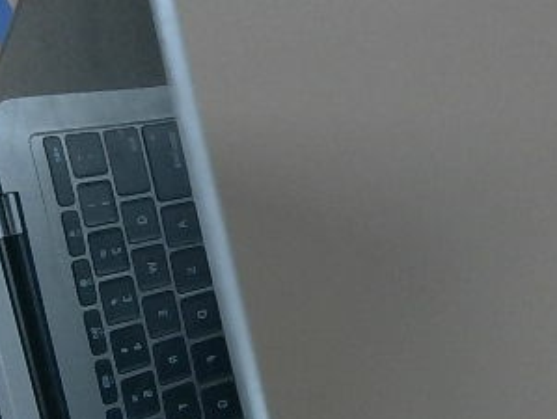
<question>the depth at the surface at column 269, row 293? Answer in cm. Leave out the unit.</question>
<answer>33</answer>
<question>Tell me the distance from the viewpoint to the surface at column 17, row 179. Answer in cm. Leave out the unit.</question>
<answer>31</answer>
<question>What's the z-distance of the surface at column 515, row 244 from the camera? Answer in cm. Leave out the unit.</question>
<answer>35</answer>
